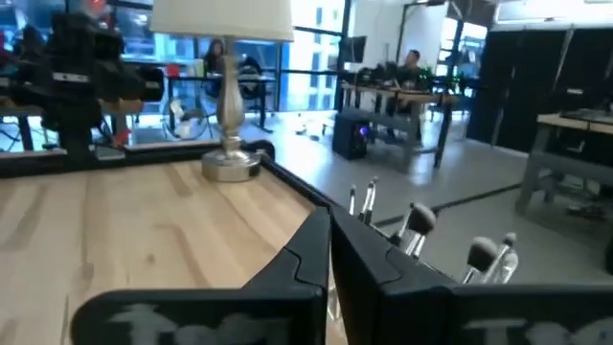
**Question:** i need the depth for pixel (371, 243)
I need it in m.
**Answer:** 0.076 m.

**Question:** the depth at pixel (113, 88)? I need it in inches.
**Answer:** 19.9 in.

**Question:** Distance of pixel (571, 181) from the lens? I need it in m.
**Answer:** 2.684 m.

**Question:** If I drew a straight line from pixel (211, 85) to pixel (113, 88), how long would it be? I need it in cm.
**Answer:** 398.5 cm.

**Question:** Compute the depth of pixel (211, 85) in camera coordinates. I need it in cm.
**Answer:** 423.8 cm.

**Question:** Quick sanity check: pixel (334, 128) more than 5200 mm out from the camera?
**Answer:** No.

